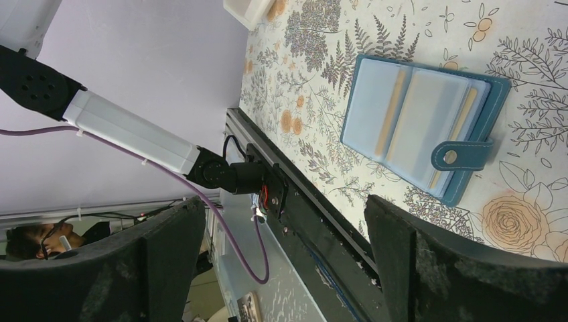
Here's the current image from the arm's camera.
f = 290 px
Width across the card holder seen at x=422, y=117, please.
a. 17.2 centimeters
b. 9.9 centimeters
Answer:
b
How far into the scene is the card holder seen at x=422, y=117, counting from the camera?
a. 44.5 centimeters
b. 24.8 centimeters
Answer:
b
